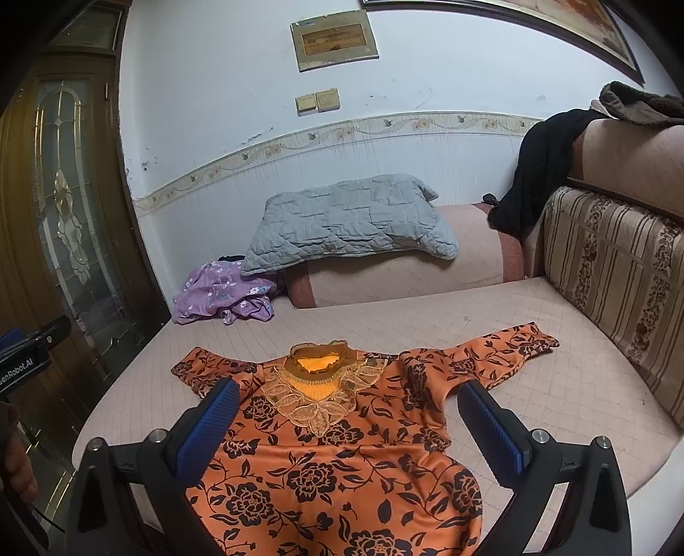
depth check: the pink bolster at (401, 269) vs the pink mattress at (428, 316), which is farther
the pink bolster
What depth does the camera see the crumpled purple flowered garment at (222, 294) at?
84.6 centimeters
How far is pixel (447, 201) from me, looking through this camera?
104.6 centimeters
What's the camera depth reading for the black garment at (535, 167)?
70.0 centimeters
How big is the depth gap between pixel (262, 139) and the grey quilted pillow at (351, 217)?
17.0 centimeters
How far off is pixel (255, 220) from whoever took this picture?
114.5 centimeters
